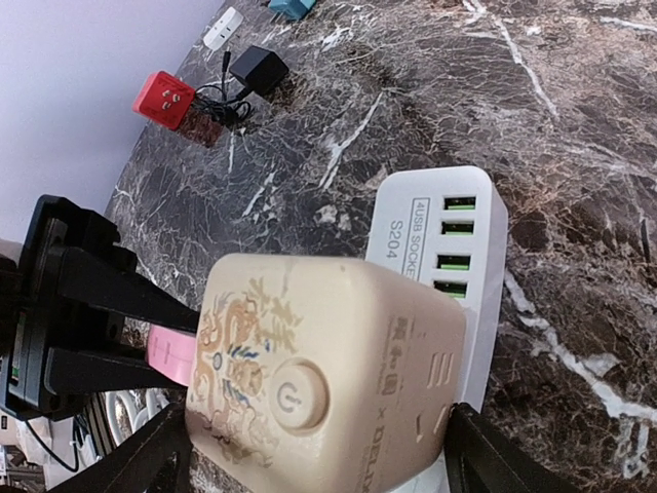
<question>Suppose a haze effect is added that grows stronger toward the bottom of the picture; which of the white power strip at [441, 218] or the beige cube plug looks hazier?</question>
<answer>The beige cube plug</answer>
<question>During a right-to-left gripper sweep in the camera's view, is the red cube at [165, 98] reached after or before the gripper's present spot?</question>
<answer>After</answer>
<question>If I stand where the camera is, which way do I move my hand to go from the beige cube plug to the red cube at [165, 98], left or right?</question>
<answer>Left</answer>
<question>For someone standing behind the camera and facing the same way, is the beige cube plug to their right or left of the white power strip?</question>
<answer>Left</answer>
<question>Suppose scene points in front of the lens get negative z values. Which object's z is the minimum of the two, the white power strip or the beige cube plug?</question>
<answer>The white power strip</answer>
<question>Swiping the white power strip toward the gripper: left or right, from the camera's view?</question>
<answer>Left</answer>
